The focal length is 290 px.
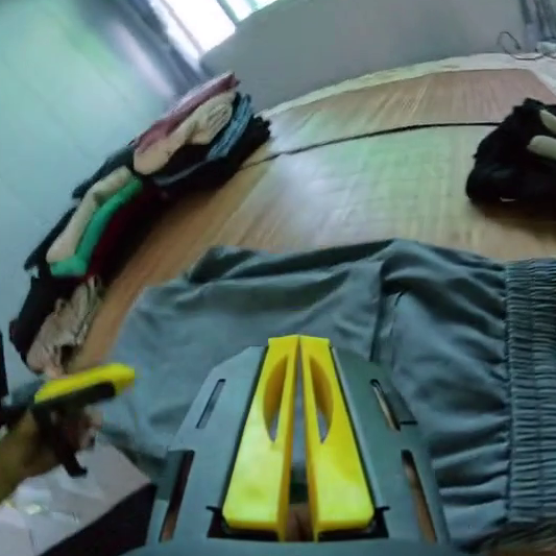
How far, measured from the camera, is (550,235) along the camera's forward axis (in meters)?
0.27

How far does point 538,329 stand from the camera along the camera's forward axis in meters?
0.17

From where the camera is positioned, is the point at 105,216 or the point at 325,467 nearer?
the point at 325,467

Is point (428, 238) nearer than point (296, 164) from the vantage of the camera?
Yes

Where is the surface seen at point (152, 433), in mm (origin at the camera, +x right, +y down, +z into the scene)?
(-168, 190, 322)

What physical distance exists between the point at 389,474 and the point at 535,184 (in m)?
0.41

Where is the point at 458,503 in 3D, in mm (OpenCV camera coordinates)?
(112, 133, 119)

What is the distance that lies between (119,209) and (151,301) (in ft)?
2.03

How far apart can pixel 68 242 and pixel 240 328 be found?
0.84 metres

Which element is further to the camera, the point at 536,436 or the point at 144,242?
the point at 144,242

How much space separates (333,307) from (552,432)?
0.23 m

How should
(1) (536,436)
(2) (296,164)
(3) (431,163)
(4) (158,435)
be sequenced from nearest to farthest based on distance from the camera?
1. (1) (536,436)
2. (4) (158,435)
3. (3) (431,163)
4. (2) (296,164)

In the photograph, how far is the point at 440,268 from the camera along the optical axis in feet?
0.80

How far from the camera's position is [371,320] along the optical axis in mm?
258

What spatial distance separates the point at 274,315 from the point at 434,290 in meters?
0.19

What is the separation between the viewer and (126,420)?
370 mm

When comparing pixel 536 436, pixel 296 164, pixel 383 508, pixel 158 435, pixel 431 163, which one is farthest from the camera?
pixel 296 164

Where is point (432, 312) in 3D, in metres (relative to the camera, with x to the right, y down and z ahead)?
(0.136, 0.025, 0.234)

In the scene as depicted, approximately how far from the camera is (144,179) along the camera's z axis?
104.3 cm

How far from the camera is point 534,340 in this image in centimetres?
16.7

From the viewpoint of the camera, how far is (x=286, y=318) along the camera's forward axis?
339 millimetres

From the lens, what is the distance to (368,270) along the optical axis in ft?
0.97

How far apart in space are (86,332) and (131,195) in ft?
1.71
